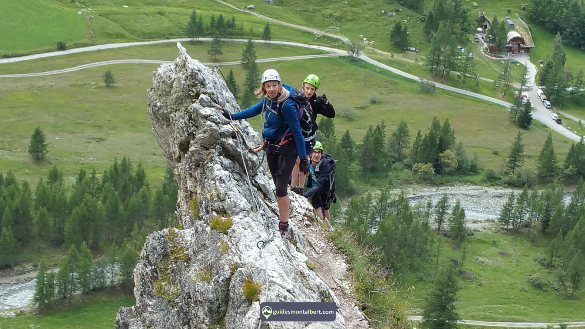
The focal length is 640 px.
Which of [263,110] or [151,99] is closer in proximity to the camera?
[263,110]

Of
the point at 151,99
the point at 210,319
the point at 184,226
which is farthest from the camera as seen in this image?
the point at 151,99

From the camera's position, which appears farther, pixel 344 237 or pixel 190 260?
pixel 344 237

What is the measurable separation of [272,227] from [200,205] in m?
2.06

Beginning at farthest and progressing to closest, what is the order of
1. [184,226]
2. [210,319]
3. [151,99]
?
[151,99] > [184,226] > [210,319]

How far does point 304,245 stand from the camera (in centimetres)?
2077

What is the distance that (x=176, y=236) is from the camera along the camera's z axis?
1702 cm

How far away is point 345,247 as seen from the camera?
873 inches

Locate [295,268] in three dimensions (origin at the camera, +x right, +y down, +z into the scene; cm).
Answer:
(9, 270, 1670)

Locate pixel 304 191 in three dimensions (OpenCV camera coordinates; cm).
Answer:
(48, 108, 2588)

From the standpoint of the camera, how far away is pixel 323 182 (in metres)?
23.3

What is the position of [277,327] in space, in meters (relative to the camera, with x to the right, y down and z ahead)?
(-0.31, 3.37, 13.27)

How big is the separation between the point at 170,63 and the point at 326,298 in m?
10.0

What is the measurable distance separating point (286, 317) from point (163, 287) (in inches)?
164

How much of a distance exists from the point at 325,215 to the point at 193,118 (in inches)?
308

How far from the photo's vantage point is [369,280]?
20.0 meters

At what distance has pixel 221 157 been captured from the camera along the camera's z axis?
58.8ft

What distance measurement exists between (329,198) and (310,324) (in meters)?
10.4

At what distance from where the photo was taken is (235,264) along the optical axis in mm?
14859

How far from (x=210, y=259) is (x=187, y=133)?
511 centimetres

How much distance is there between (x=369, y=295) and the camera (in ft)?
63.5

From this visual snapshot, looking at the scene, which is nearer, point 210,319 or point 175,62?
point 210,319

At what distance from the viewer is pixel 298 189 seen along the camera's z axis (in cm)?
2427
